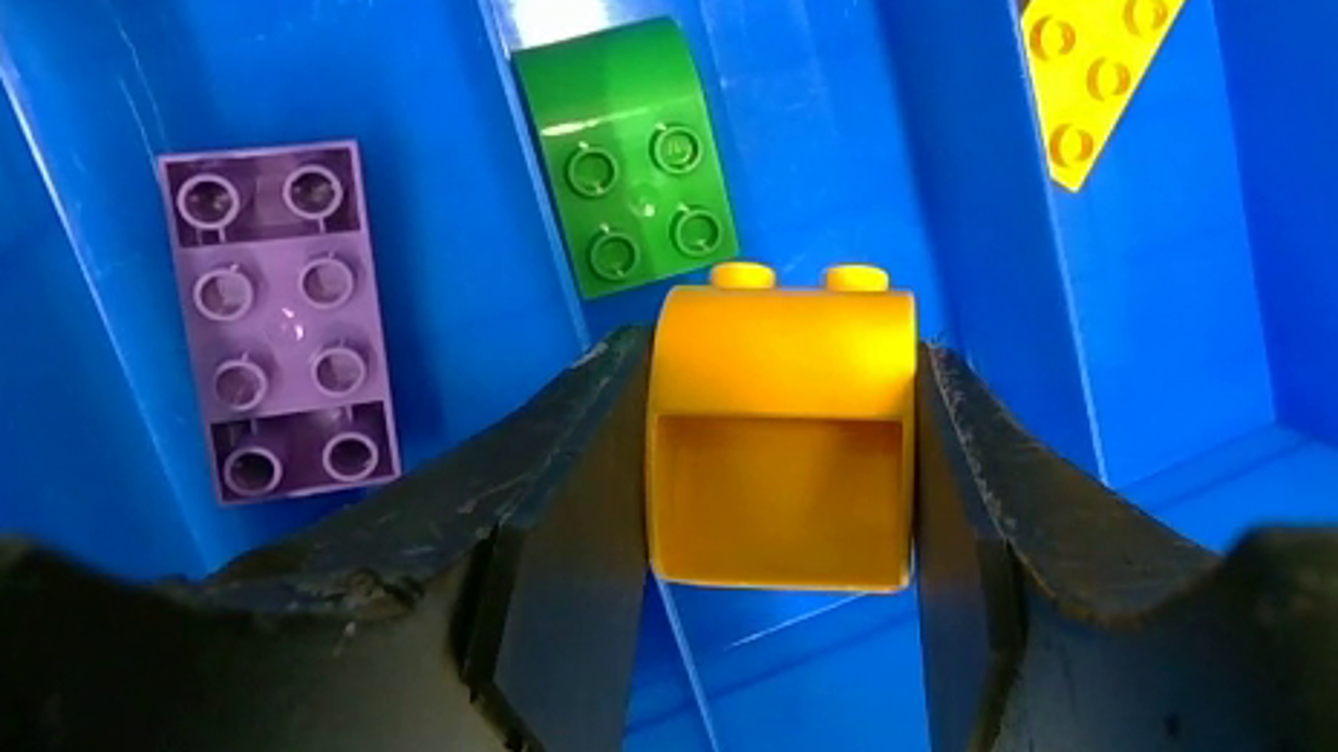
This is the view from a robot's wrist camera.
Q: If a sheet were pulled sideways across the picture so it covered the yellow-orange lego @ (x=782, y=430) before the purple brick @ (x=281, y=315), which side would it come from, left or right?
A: right
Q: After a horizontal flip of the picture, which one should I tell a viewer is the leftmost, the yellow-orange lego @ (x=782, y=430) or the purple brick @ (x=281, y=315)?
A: the yellow-orange lego
